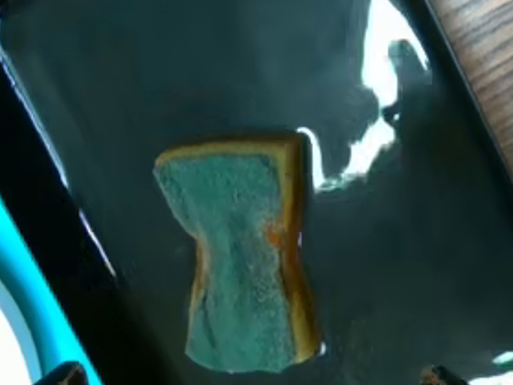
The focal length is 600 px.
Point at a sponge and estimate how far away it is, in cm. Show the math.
Location: (247, 255)
Endpoints: (227, 140), (245, 372)
Apparent span = √((245 - 227)² + (372 - 140)²) = 233 px
Real span ≈ 9.5 cm
Distance = focal length × real span / apparent span = 600 × 9.5 / 233 = 24.5 cm
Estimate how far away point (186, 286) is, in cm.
27.5
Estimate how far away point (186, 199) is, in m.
0.24
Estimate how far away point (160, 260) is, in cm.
27.6
